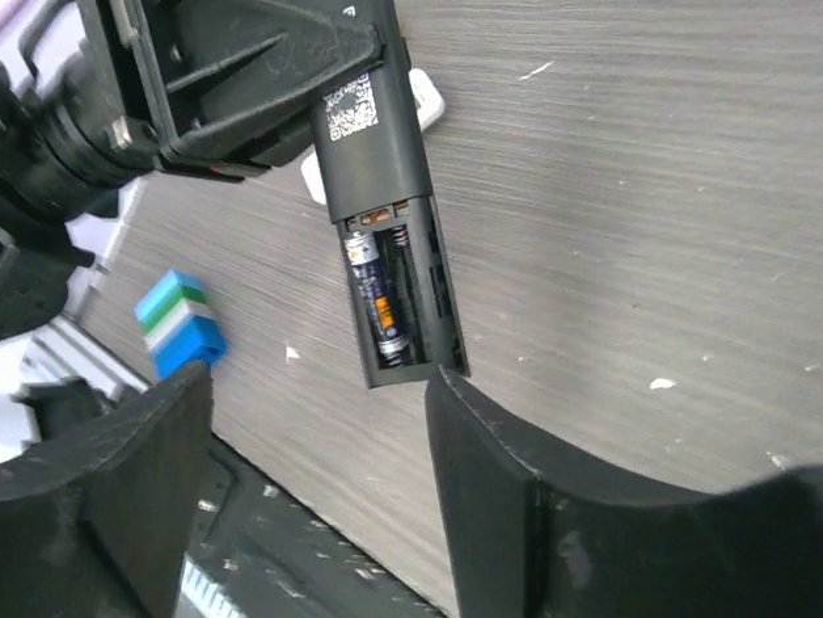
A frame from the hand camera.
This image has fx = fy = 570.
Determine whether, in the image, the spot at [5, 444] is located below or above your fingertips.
below
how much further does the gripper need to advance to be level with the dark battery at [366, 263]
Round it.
around 5 cm
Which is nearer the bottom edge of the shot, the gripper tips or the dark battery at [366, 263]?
the gripper tips
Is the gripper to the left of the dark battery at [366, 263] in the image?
yes
